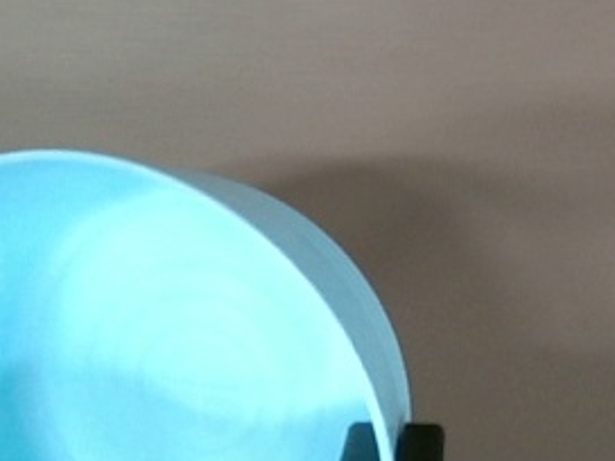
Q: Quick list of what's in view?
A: Light blue bowl, black gripper tips, brown surface
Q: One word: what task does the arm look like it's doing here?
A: Grasping
Q: How far do you reckon the surface at (507, 439) is from the blue bowl located at (71, 383)?
A: about 10.8 cm
Q: how far is it the surface at (324, 138) to the surface at (143, 102)
A: about 4.8 cm
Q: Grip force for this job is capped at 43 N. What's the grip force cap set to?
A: 43 N
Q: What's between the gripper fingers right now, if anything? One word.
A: Bowl
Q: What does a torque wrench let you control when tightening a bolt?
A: How much torque is applied
